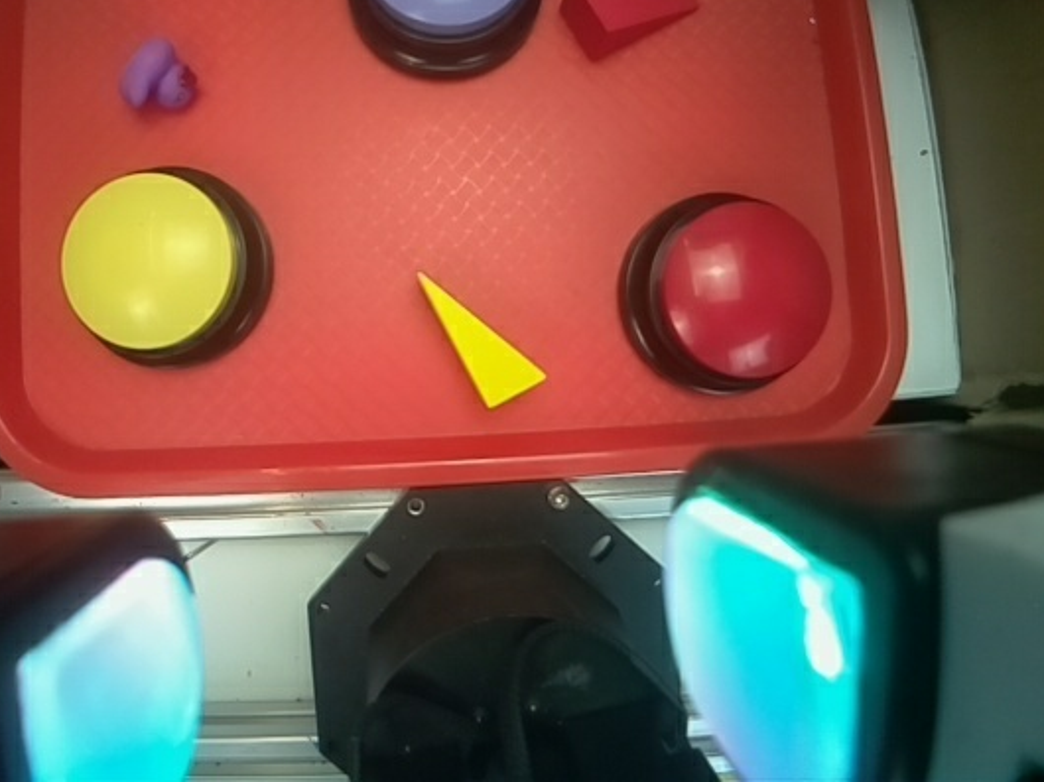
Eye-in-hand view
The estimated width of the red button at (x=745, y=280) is 7.1 cm.
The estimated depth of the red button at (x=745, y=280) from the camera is 25.6 cm.
